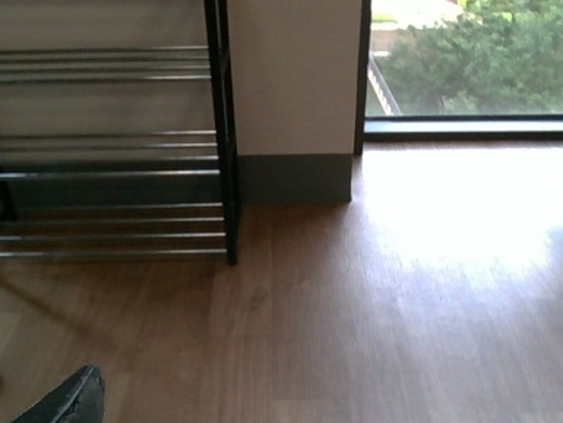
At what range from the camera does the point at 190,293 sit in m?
0.972

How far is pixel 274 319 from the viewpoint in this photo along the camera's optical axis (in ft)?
2.997

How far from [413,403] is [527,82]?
3.779ft

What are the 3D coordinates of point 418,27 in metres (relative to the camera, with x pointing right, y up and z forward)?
(0.356, 0.473, 1.528)

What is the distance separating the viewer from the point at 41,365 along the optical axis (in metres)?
0.831

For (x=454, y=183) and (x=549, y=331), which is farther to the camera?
(x=454, y=183)

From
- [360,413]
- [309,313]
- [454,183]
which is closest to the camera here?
[360,413]

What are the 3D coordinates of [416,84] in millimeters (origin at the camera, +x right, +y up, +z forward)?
(368, 345, 1606)

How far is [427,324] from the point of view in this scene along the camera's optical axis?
89.9 centimetres

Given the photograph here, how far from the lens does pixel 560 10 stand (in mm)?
1513

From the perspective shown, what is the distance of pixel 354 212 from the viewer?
1209 millimetres

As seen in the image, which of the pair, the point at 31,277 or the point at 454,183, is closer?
the point at 31,277

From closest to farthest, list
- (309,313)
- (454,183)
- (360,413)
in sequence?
(360,413), (309,313), (454,183)

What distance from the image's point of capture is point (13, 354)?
852mm

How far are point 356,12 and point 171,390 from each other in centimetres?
69.9

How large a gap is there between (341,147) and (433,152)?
389 millimetres

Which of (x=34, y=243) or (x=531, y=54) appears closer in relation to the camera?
(x=34, y=243)

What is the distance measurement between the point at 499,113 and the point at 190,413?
4.186 ft

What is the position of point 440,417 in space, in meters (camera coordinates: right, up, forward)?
(0.209, -0.270, 0.738)

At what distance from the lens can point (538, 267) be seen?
103.3 cm

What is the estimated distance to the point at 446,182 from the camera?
1.325 meters

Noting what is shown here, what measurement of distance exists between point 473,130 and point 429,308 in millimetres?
769

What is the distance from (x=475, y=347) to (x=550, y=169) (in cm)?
70.9
